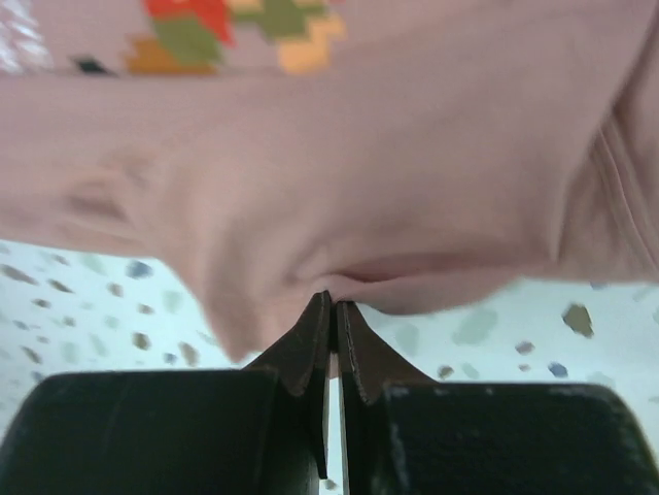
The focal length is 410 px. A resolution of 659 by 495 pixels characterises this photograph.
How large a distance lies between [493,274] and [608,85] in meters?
0.083

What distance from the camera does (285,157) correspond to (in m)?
0.177

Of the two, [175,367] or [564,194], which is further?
[175,367]

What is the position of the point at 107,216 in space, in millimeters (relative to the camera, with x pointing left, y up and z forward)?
(124, 20, 217)

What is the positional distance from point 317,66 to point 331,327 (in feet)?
0.378

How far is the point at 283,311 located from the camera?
8.54 inches

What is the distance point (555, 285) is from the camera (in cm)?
18.3

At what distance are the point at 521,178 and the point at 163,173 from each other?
0.528 ft

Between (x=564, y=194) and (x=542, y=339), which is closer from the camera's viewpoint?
(x=564, y=194)

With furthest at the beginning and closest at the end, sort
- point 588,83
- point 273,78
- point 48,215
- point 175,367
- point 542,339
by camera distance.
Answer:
point 175,367 → point 48,215 → point 542,339 → point 273,78 → point 588,83

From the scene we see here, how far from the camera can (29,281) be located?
0.959ft

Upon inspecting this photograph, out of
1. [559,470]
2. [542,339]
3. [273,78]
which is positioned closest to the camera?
[559,470]

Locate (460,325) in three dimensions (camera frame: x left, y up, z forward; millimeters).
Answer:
(-63, -36, 206)

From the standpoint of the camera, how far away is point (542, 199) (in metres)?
0.163

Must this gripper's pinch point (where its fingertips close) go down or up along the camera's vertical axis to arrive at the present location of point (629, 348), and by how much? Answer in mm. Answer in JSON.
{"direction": "down", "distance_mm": 26}

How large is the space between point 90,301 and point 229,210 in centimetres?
16.5

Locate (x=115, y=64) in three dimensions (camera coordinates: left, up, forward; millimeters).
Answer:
(109, 93, 196)

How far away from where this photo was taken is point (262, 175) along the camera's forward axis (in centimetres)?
18.0

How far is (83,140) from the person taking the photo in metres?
0.208

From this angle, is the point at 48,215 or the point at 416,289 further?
the point at 48,215

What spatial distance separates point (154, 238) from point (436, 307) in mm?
147

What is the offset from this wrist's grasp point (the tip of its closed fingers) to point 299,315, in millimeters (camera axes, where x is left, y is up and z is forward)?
(19, -14, 64)

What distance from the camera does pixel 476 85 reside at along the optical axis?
15.4cm

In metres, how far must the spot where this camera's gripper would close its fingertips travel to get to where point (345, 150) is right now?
0.066

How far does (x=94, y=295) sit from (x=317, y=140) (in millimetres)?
207

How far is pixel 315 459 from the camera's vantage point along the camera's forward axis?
0.217 ft

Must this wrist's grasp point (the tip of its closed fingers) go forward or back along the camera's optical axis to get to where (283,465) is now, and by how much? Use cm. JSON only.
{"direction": "back", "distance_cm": 10.3}
